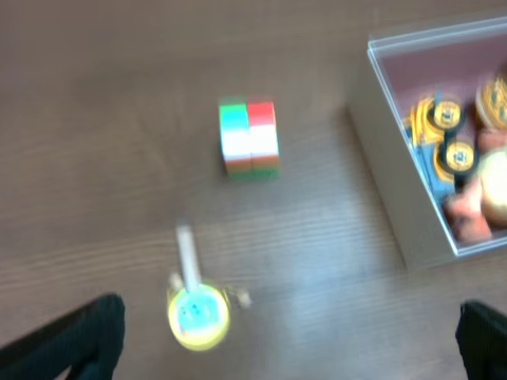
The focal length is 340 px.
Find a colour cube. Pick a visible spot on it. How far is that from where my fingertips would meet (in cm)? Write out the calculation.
Where the fingertips would meet: pixel (290, 312), depth: about 9.5 cm
Colour cube: pixel (247, 116), depth: about 31.4 cm
Forward = object depth - fingertip depth = 31.4 - 9.5 = 21.9 cm
Right of the fingertips: about -4.1 cm
Down from the fingertips: about -10.2 cm
Straight-line distance = sqrt(forward^2 + right^2 + down^2) = sqrt(21.9^2 + (-4.1)^2 + (-10.2)^2) = 24.5 cm
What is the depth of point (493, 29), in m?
0.321
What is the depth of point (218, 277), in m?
0.313
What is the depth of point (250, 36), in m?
0.409
